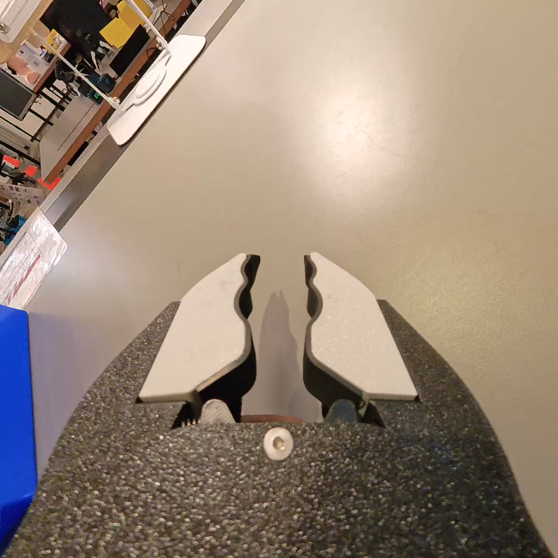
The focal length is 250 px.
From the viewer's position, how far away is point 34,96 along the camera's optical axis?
6.466 ft

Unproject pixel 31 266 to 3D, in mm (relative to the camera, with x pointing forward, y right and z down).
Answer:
(429, -426, -21)

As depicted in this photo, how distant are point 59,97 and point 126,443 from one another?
5402mm

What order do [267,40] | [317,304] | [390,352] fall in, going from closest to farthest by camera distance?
[390,352], [317,304], [267,40]

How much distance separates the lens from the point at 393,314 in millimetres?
87

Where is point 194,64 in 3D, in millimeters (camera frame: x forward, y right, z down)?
(390, -133, -343)

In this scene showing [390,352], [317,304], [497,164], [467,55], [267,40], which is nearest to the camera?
[390,352]

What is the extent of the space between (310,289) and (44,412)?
1.083ft

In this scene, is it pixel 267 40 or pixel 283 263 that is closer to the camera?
pixel 283 263

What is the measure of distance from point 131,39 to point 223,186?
1.60 m

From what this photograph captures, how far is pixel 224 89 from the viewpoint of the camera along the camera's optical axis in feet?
1.03

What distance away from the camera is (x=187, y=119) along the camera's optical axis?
13.20 inches

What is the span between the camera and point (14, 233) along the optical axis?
117.03 inches

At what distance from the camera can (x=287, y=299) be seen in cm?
16.7

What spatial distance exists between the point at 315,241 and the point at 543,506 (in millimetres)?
152

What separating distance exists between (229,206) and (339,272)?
0.15 meters

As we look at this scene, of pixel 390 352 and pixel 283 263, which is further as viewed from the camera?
pixel 283 263

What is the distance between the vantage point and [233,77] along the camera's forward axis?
31.3 centimetres

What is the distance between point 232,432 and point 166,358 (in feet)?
0.10

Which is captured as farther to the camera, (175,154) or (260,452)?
(175,154)

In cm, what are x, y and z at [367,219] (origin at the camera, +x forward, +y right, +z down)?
(15.8, 5.8, -3.9)

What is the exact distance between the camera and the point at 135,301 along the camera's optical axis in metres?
0.25

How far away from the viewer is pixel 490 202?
0.418 feet
